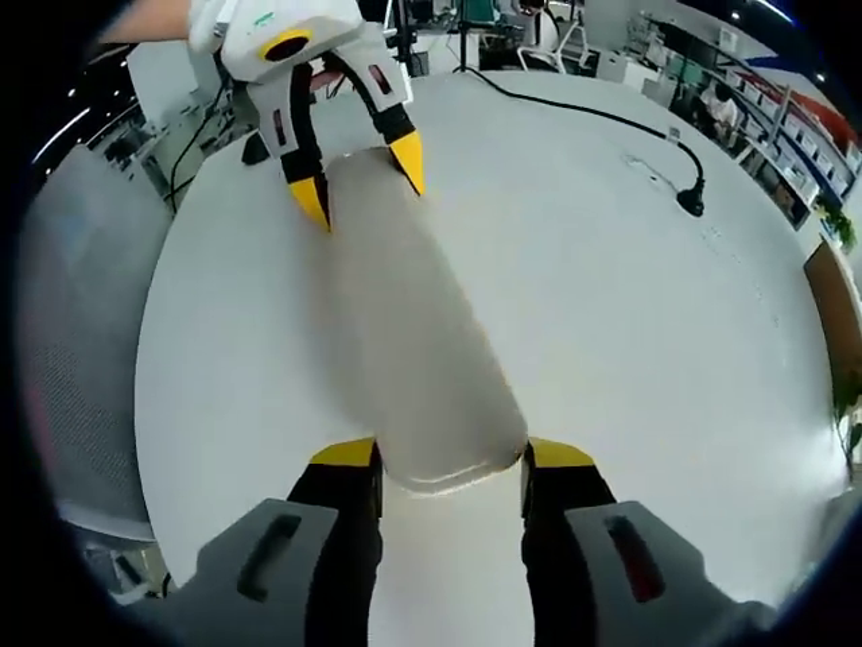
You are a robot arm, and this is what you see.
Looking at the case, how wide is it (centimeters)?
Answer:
5.3 cm
